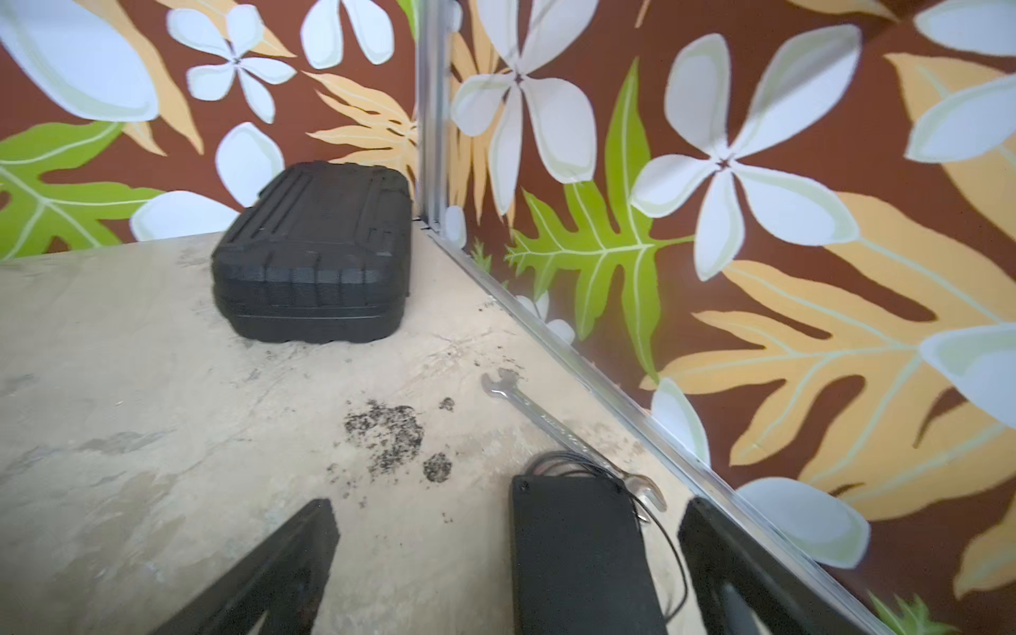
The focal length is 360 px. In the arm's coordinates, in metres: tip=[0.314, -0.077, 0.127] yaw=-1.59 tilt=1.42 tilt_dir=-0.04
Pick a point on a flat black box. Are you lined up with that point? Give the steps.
Flat black box: at (578, 556)
Going straight down, the gripper lands: below the picture
Gap right in the picture ≈ 0.047 m
Gap up in the picture ≈ 0.034 m
Picture right, in the arm's axes = (cos(yaw), sin(yaw)) = (cos(-1.59), sin(-1.59)) = (-0.019, -1.000)
Picture up, in the arm's axes = (-sin(yaw), cos(yaw)) = (1.000, -0.019)
Move = gap right × picture right + gap up × picture up = 0.047 × (-0.019, -1.000) + 0.034 × (1.000, -0.019) = (0.033, -0.048) m
Target = tip + move = (0.314, -0.077) + (0.033, -0.048) = (0.347, -0.125) m
Distance to move = √(0.033² + (-0.048)²) = 0.058 m
Lined up (within 0.02 m)? 0.058 ≥ 0.02, so no
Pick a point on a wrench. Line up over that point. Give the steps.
Wrench: at (554, 426)
Going straight down, the gripper lands: below the picture
Gap right in the picture ≈ 0.049 m
Gap up in the picture ≈ 0.125 m
Picture right, in the arm's axes = (cos(yaw), sin(yaw)) = (cos(-1.59), sin(-1.59)) = (-0.019, -1.000)
Picture up, in the arm's axes = (-sin(yaw), cos(yaw)) = (1.000, -0.019)
Move = gap right × picture right + gap up × picture up = 0.049 × (-0.019, -1.000) + 0.125 × (1.000, -0.019) = (0.124, -0.051) m
Target = tip + move = (0.314, -0.077) + (0.124, -0.051) = (0.438, -0.128) m
Distance to move = √(0.124² + (-0.051)²) = 0.134 m
Lined up already (within 0.02 m)? 0.134 ≥ 0.02, so no
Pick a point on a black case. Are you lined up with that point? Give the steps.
Black case: at (314, 253)
Going straight down, the gripper lands: below the picture
Gap right in the picture ≈ -0.144 m
Gap up in the picture ≈ 0.196 m
Picture right, in the arm's axes = (cos(yaw), sin(yaw)) = (cos(-1.59), sin(-1.59)) = (-0.019, -1.000)
Picture up, in the arm's axes = (-sin(yaw), cos(yaw)) = (1.000, -0.019)
Move = gap right × picture right + gap up × picture up = -0.144 × (-0.019, -1.000) + 0.196 × (1.000, -0.019) = (0.199, 0.140) m
Target = tip + move = (0.314, -0.077) + (0.199, 0.140) = (0.513, 0.063) m
Distance to move = √(0.199² + 0.140²) = 0.243 m
Lined up (within 0.02 m)? 0.243 ≥ 0.02, so no
